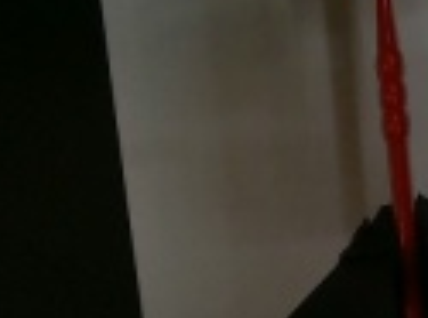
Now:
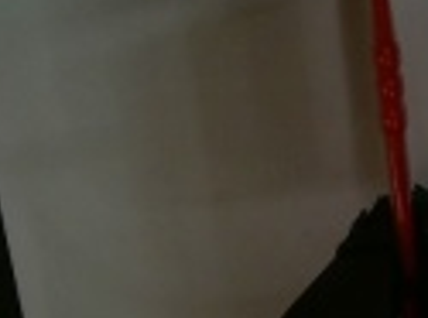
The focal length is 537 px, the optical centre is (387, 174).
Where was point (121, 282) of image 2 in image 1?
[228, 245]
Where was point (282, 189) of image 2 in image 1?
[364, 173]
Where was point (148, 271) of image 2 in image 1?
[251, 237]
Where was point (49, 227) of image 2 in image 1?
[173, 198]
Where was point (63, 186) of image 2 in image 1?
[187, 165]
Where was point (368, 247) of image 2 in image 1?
on the gripper
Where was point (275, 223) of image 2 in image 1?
[357, 201]
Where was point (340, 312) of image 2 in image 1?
on the gripper
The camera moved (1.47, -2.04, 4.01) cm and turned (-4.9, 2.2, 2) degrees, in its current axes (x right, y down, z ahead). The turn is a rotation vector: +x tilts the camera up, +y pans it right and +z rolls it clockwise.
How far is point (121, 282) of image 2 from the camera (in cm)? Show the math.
Same point in image 1: (228, 245)
Lens distortion: small, but non-square pixels can throw off triangulation
Depth ≈ 17.1 cm
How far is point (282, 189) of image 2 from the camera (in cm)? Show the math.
Same point in image 1: (364, 173)
Lens distortion: small
Without the rotation = (364, 173) rotated by (4.9, -2.2, -2) degrees = (342, 128)
Disparity in y = 128 − 189 = -61 px
Pixels from centre = 128 − 174 = -46 px
Depth = (focal length × move down − pixels from centre × move ahead) / disparity = (537 × (-2.04) − (-46) × 4.01) / (-61) = (-1095.48 − (-184.46)) / (-61) = -911.02 / (-61) = 14.9 cm
